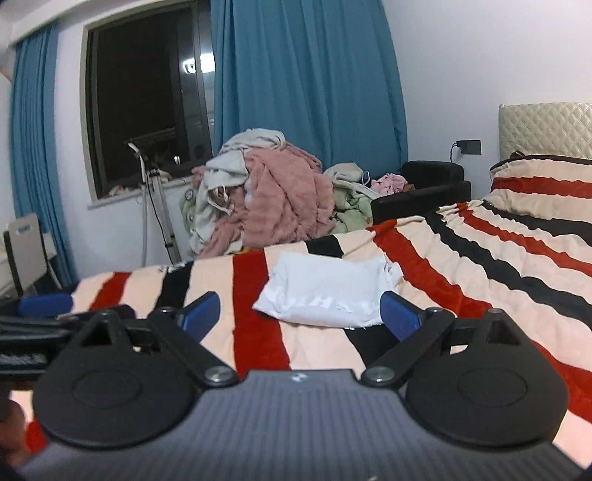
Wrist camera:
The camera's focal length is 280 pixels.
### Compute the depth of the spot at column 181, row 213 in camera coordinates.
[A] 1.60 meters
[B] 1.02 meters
A

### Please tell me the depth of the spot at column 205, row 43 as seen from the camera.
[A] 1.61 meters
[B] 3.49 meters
A

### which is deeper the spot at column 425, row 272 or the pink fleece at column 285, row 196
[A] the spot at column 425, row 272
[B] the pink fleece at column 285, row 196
B

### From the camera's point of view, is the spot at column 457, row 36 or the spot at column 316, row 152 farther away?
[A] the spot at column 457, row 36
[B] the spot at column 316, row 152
B

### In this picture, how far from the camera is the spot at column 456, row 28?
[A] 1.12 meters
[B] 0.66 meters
A

